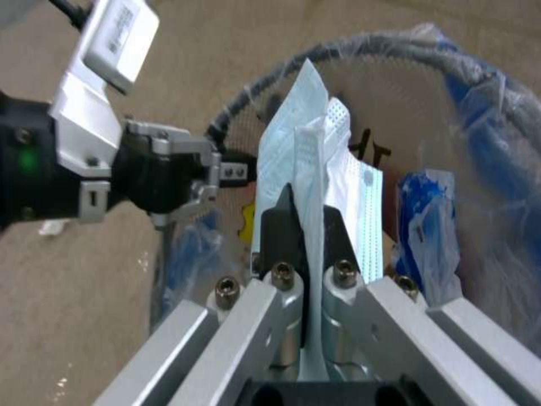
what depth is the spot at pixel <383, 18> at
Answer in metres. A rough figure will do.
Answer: 0.93 metres
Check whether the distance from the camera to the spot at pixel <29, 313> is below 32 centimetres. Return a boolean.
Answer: false
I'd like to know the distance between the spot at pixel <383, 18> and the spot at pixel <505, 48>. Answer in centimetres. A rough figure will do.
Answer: 35 centimetres
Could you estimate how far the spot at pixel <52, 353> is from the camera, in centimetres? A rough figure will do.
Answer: 54 centimetres
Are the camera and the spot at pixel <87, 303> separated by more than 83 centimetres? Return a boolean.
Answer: false
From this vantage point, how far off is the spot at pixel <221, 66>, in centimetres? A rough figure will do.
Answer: 90 centimetres
